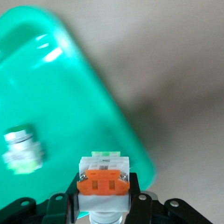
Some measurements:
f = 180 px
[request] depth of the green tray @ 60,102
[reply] roughly 0.24 meters
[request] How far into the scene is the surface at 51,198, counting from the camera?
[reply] roughly 0.12 meters
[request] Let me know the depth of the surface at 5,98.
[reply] roughly 0.24 meters
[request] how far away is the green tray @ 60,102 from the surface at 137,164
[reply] roughly 0.13 meters
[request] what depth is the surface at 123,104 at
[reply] roughly 0.23 meters
